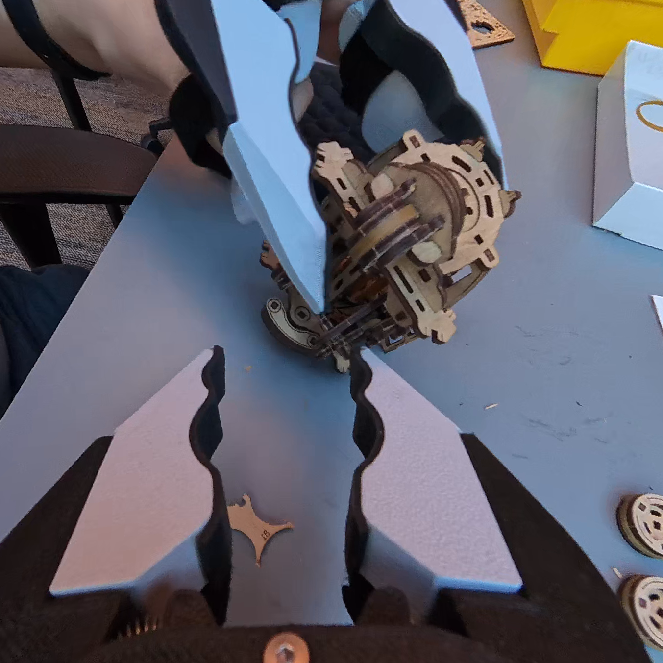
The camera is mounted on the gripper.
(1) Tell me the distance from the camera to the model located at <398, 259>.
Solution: 5.3 inches
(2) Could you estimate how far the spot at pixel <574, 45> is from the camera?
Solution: 15.3 inches
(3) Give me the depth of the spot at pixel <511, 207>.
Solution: 6.5 inches
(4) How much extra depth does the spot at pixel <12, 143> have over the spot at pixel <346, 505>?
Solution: 9.2 inches
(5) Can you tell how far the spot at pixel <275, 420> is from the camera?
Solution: 7.1 inches
